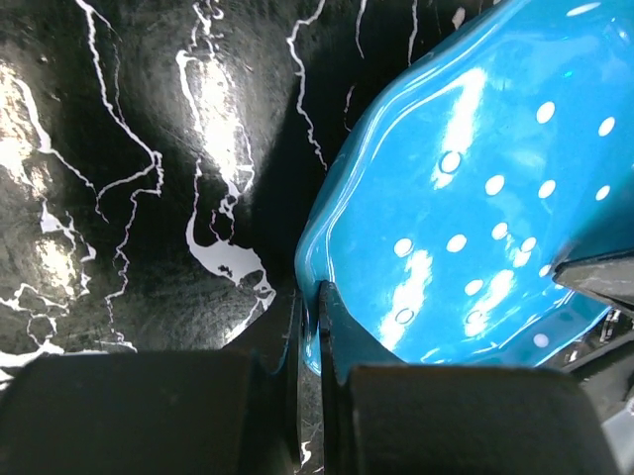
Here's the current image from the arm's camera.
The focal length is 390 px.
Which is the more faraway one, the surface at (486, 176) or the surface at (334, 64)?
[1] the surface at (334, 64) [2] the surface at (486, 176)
2
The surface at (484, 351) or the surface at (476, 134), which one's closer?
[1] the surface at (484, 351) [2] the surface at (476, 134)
2
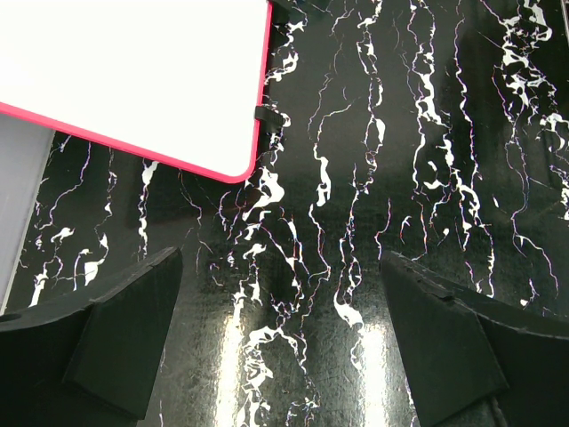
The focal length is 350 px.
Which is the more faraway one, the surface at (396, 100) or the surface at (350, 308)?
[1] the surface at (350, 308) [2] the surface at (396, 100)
2
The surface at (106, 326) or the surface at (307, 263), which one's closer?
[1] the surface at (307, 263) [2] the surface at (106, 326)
2
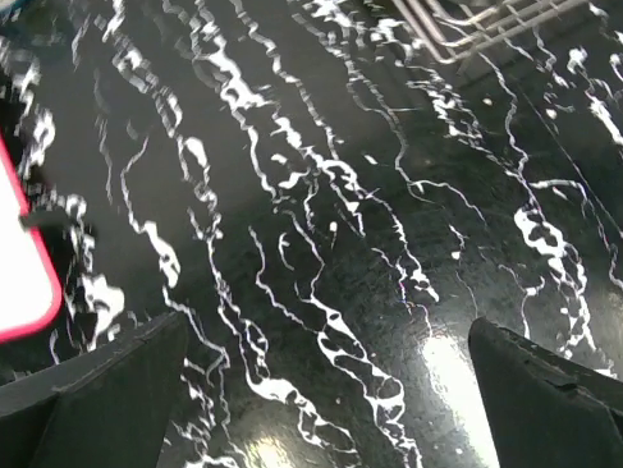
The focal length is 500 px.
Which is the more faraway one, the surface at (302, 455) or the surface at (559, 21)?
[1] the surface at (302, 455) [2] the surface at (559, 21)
2
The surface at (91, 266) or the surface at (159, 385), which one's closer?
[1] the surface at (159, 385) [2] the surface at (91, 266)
1
